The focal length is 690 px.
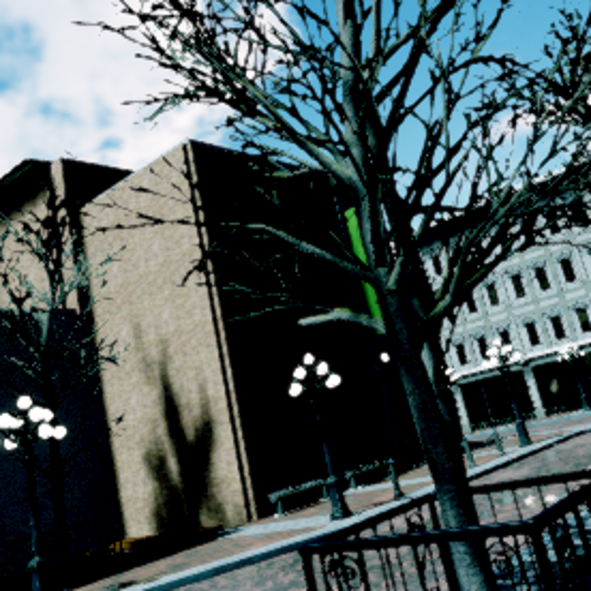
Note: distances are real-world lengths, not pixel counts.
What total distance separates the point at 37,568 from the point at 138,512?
35.7 ft

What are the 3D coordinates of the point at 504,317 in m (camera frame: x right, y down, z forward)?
(13.04, 1.21, 42.17)

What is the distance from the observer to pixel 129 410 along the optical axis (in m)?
23.6

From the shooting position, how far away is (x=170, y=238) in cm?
2237

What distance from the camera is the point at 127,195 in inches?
945

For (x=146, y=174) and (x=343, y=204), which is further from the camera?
(x=343, y=204)

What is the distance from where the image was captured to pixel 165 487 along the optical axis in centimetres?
2223

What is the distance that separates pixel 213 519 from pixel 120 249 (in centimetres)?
861

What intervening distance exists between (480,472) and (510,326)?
24970mm

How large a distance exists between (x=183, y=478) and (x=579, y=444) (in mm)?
12258

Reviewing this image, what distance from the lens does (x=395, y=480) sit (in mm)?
17428

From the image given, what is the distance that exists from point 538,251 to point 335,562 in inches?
1510

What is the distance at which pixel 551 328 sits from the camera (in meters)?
40.3

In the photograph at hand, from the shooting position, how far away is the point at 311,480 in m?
21.9

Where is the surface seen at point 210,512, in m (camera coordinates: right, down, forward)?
(-2.41, 6.22, 20.85)

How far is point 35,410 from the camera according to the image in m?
12.8

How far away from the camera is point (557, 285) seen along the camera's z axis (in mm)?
39844

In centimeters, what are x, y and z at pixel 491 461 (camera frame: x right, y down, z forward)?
(596, 489, 2090)

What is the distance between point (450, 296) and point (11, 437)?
35.0 ft
